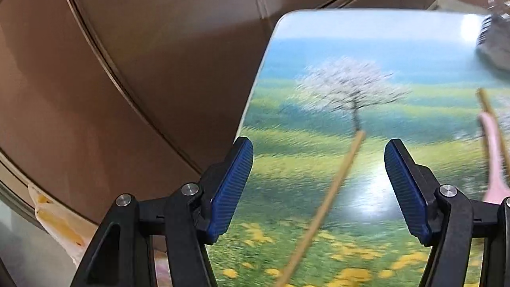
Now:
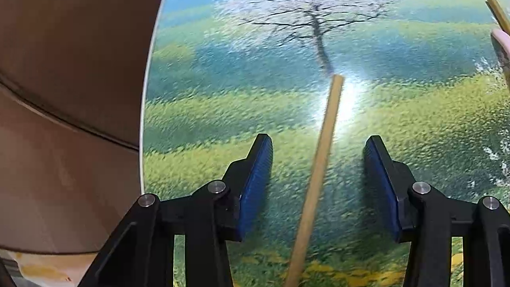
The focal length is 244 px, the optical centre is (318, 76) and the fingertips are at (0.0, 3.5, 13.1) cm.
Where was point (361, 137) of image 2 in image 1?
[369, 166]
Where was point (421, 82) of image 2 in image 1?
[413, 141]
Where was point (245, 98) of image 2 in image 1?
[307, 135]
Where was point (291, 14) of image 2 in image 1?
[341, 94]
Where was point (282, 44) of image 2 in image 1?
[333, 110]
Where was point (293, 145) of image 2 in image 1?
[329, 163]
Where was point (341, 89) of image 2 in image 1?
[362, 139]
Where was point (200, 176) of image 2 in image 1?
[269, 171]
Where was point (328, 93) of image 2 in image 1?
[354, 140]
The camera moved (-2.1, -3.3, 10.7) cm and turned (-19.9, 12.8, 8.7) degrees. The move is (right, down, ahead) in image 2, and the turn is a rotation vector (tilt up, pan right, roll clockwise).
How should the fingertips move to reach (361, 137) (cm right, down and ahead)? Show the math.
Match in image 1: (369, 166)
Lens distortion: too large to triangulate
Depth by eye ~ 13.0 cm
Right of the camera = (x - centre x) * depth / focal length = (361 - 318) * 13.0 / 244 = 2.3 cm
Down from the camera = (y - centre y) * depth / focal length = (137 - 76) * 13.0 / 244 = 3.2 cm
From the fingertips = (right, down, depth) - fingertips = (2.3, 3.2, 13.0) - (0.0, 3.5, 13.1) = (2.3, -0.3, -0.1) cm
Would the fingertips close on that exact spot? maybe
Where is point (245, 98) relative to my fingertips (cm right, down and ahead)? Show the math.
Match in image 1: (307, 135)
Lens distortion: small
Corrected for the turn = (307, 135) rotated by (19.9, -12.8, -8.7) degrees = (254, 55)
Disparity in y = 55 - 98 = -43 px
Pixels from centre = 55 - 76 = -21 px
Depth = (focal length * move down - pixels from centre * move ahead) / disparity = (244 * (-3.3) - (-21) * 10.7) / (-43) = (-805.2 - (-224.7)) / (-43) = -580.5 / (-43) = 13.5 cm
Right of the camera ~ -4.2 cm
Down from the camera ~ 1.2 cm
From the fingertips = (right, down, depth) - fingertips = (-4.2, 1.2, 13.5) - (0.0, 3.5, 13.1) = (-4.2, -2.3, 0.4) cm
Would the fingertips close on that exact spot? no
